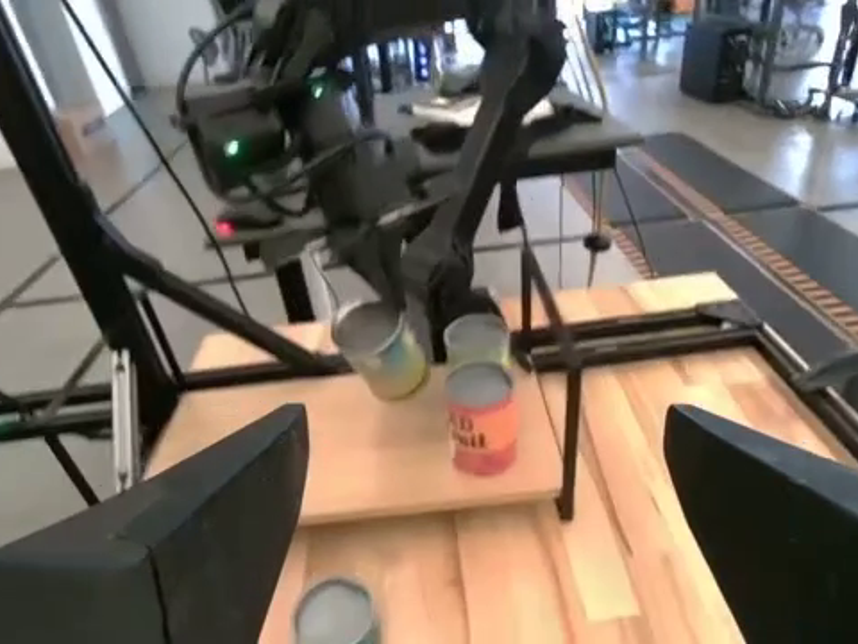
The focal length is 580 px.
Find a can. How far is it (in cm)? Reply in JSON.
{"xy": [478, 383], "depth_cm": 50.9}
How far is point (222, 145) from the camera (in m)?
0.444
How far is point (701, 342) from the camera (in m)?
0.717
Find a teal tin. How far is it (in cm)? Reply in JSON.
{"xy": [335, 616], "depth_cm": 44.7}
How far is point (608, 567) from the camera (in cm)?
48.9
